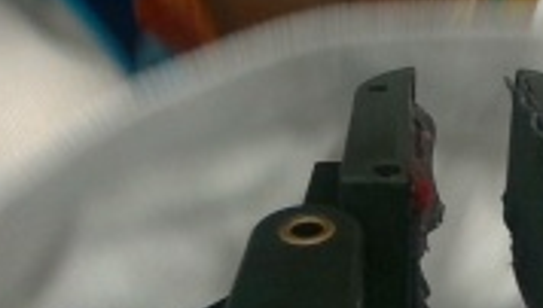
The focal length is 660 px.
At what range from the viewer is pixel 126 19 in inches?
6.65

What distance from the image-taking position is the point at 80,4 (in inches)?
6.12

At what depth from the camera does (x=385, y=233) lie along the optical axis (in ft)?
0.251

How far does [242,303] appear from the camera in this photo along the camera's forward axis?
0.065 metres
